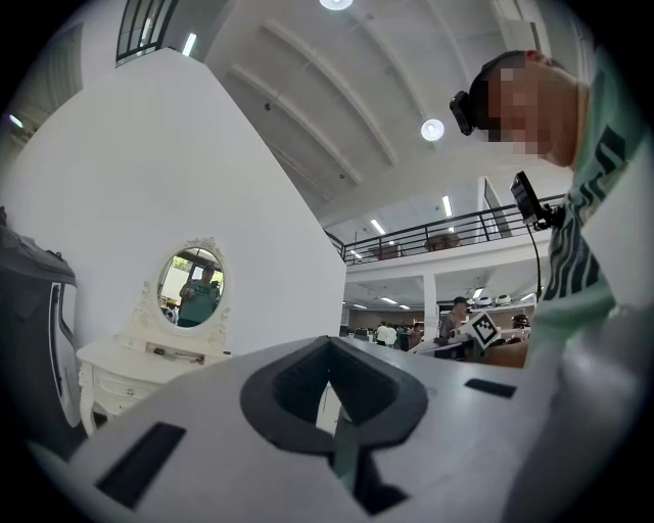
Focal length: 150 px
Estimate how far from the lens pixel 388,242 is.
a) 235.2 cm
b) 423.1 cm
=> b
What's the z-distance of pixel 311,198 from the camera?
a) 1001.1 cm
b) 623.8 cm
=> b
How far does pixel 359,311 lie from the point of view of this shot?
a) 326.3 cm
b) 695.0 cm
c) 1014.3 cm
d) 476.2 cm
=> b
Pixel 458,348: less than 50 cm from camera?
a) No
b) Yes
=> b
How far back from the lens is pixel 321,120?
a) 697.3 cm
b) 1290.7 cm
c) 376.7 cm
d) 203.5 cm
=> c
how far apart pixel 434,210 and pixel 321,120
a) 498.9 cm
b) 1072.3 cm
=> a
